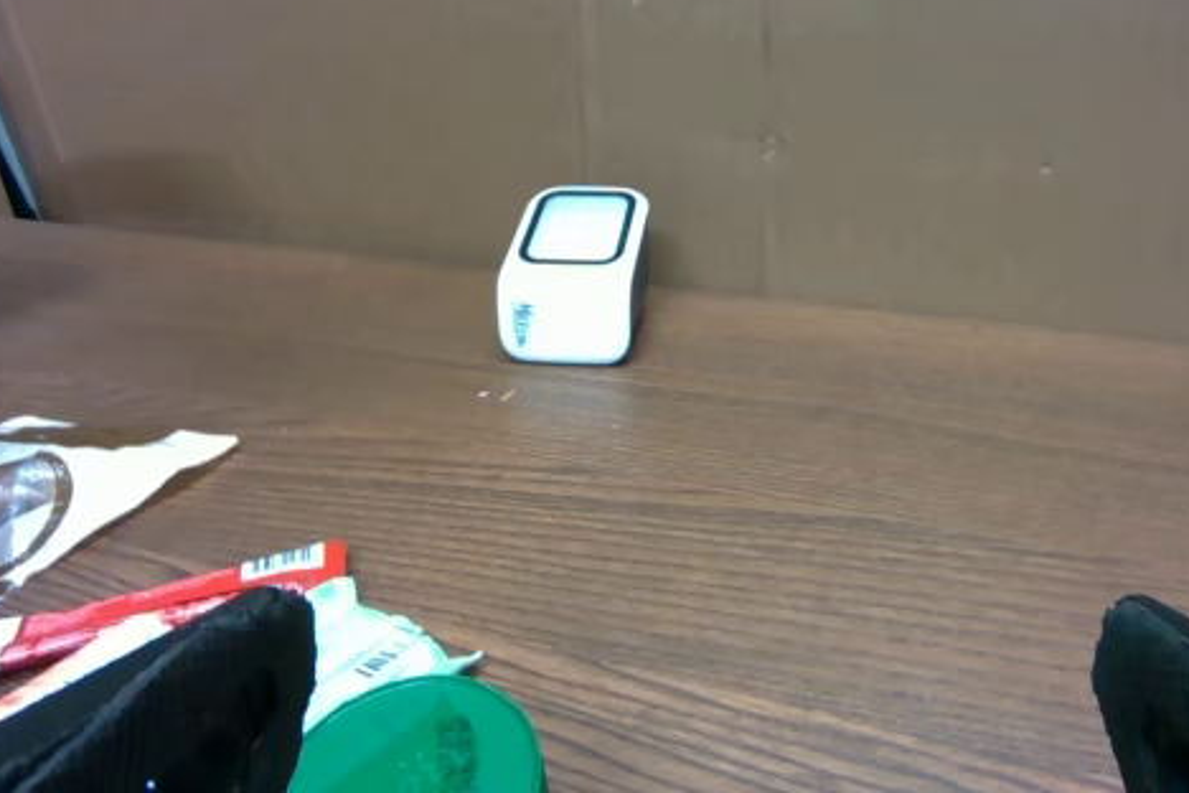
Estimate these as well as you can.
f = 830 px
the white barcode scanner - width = 95 mm
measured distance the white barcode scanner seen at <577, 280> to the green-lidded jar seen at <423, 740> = 362 mm
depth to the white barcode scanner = 535 mm
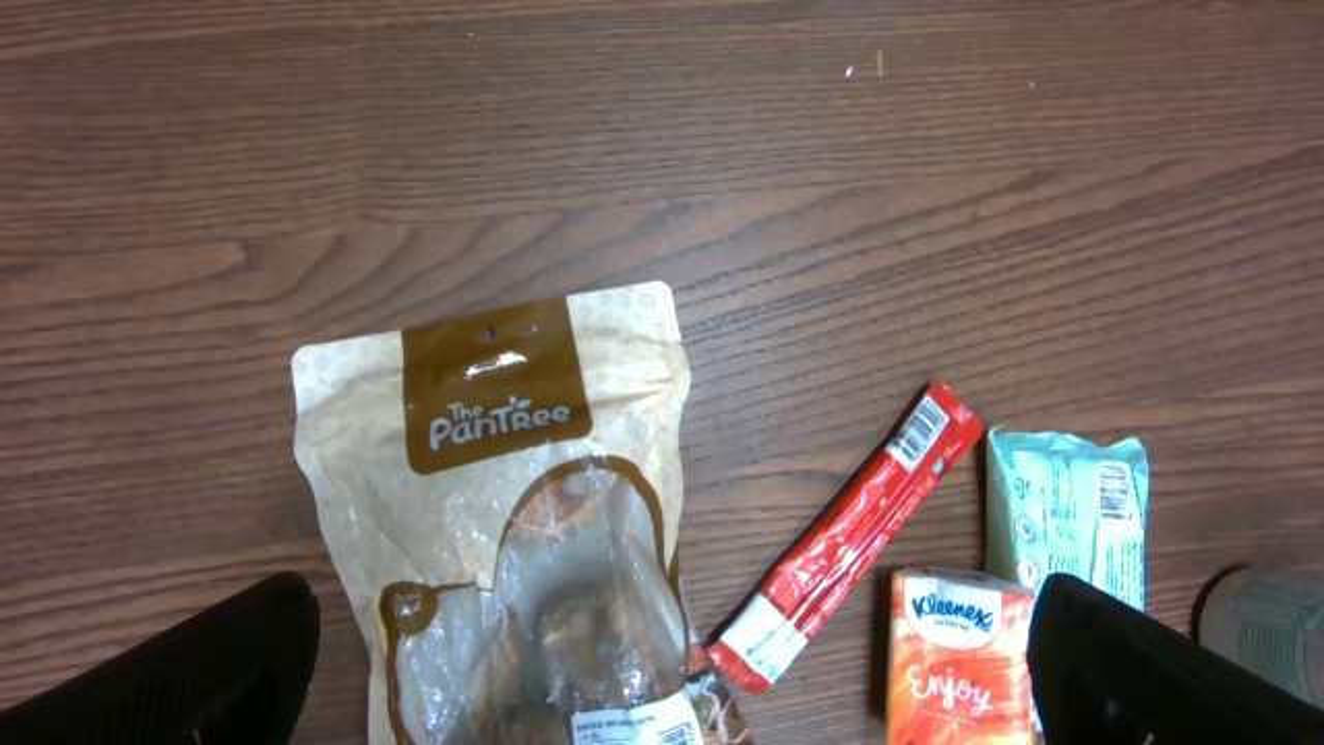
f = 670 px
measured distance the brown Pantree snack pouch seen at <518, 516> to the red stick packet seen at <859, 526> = 145 mm
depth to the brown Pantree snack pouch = 255 mm
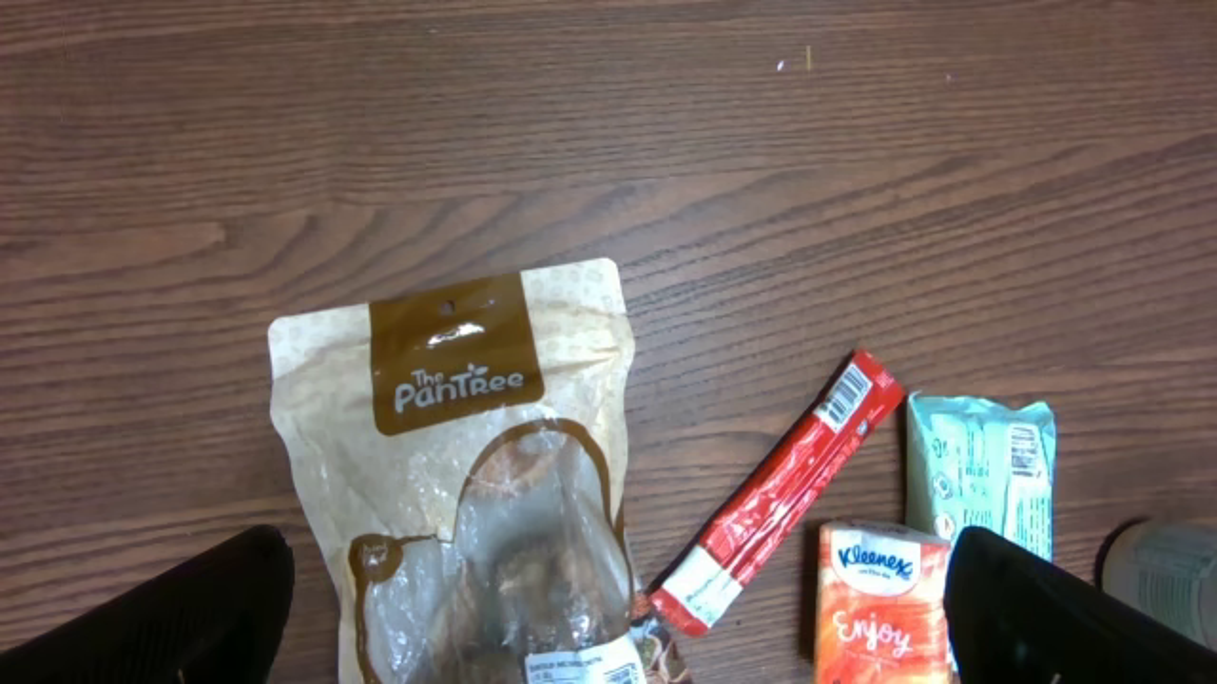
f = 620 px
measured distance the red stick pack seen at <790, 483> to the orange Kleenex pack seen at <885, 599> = 62 mm
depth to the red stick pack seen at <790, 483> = 291 mm
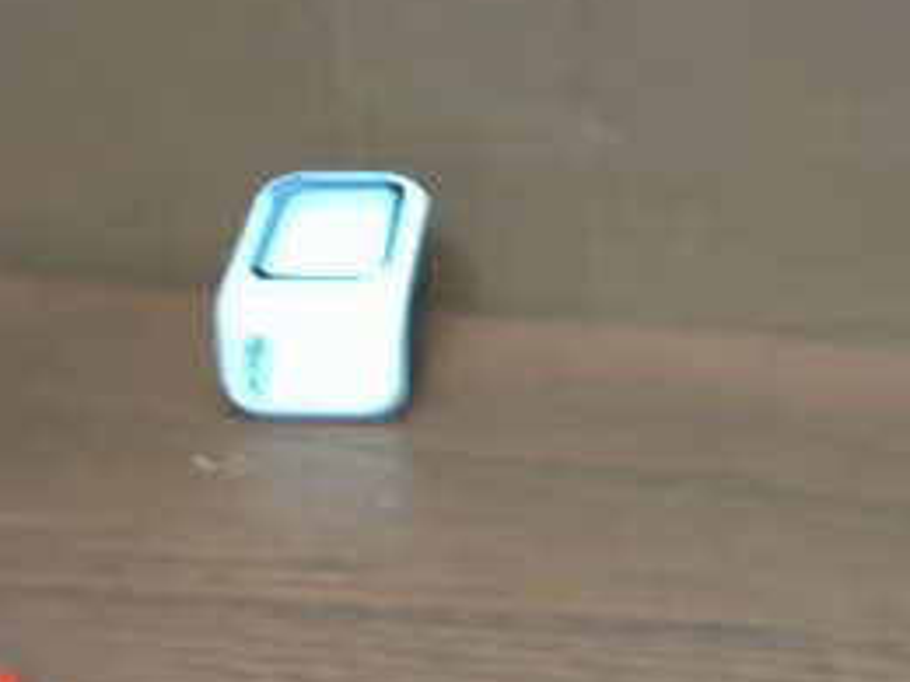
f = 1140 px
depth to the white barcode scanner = 541 mm
